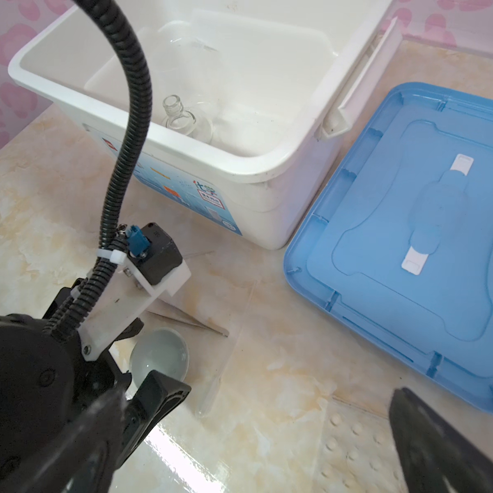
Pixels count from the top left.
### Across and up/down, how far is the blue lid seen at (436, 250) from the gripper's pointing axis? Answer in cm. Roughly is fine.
Aligning the claw with the blue lid seen at (436, 250) in gripper coordinates takes 20 cm to the right and 5 cm down.

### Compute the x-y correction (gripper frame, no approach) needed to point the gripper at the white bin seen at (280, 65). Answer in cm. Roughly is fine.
Move 4 cm to the right and 12 cm up.

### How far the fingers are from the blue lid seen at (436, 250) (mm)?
roughly 286 mm

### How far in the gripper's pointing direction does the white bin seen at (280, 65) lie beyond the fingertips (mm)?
348 mm ahead.

